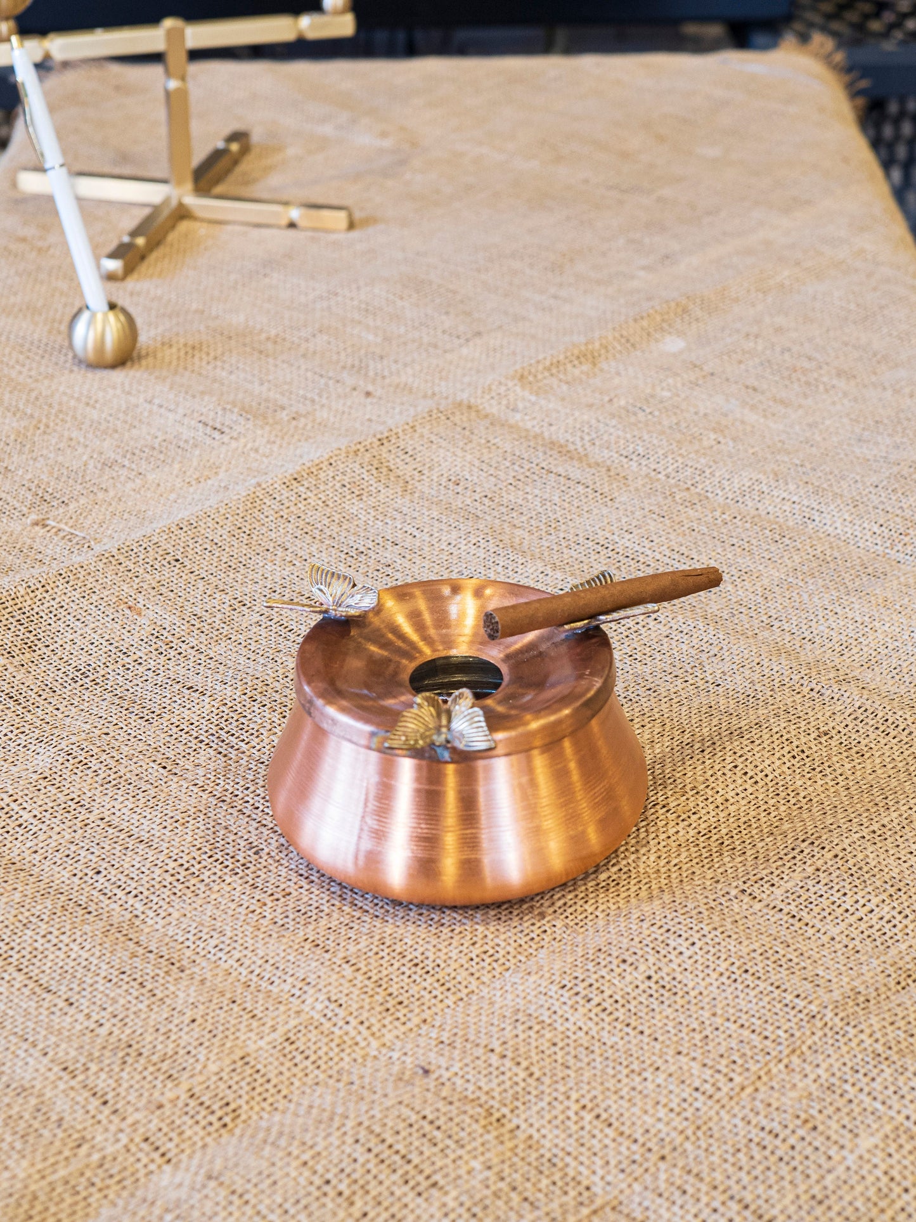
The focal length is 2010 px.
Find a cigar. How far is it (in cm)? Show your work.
Position in the image: (596, 600)
Edges: (483, 627), (721, 573)
Apparent size = sqrt((721 - 483)^2 + (627 - 573)^2) = 244 px
Physical size ≈ 8.6 cm
Depth = focal length * physical size / apparent size = 2010 * 8.6 / 244 = 70.8 cm
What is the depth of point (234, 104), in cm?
159.7
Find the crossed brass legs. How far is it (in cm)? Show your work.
Position in the image: (184, 181)
Edges: (21, 171), (348, 210)
Apparent size = sqrt((348 - 21)^2 + (210 - 171)^2) = 329 px
Physical size ≈ 22.1 cm
Depth = focal length * physical size / apparent size = 2010 * 22.1 / 329 = 135.0 cm
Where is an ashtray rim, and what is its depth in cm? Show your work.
Position in the image: (440, 627)
Edges: (296, 661), (613, 673)
Apparent size = sqrt((613 - 296)^2 + (673 - 661)^2) = 317 px
Physical size ≈ 11.3 cm
Depth = focal length * physical size / apparent size = 2010 * 11.3 / 317 = 71.6 cm
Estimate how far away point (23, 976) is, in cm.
68.4
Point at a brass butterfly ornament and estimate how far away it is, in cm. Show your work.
Position in the image: (331, 595)
Edges: (267, 599), (378, 597)
Apparent size = sqrt((378 - 267)^2 + (599 - 597)^2) = 111 px
Physical size ≈ 4.0 cm
Depth = focal length * physical size / apparent size = 2010 * 4.0 / 111 = 72.4 cm
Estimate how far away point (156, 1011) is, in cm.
67.0
